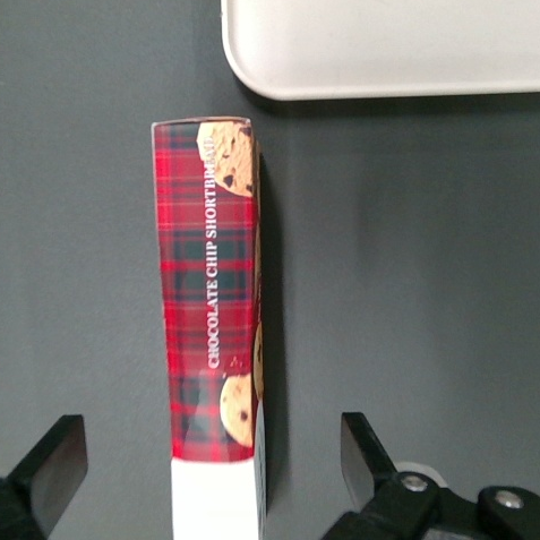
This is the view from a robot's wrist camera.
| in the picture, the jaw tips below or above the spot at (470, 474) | above |
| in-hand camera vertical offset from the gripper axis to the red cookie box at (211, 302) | up by 4cm |
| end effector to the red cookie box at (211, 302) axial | 2cm |
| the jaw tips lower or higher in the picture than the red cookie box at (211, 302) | lower |
